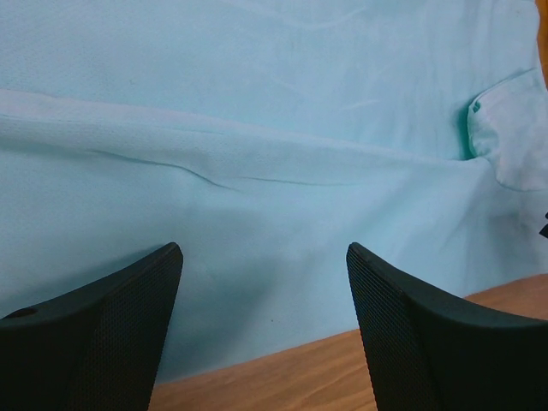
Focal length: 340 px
Q1. Estimate how far from the lens pixel x=303, y=44 is.
(1) 3.9 inches (2) 7.9 inches (3) 5.6 inches (4) 2.7 inches
A1. (2)

Q2. Tell me if pixel x=137, y=74 is nearer to the camera than 4 inches.
(1) Yes (2) No
A2. (2)

Q3. Which lies at the greater depth: pixel x=106, y=247 or pixel x=201, y=233?
(1) pixel x=201, y=233 (2) pixel x=106, y=247
A3. (1)

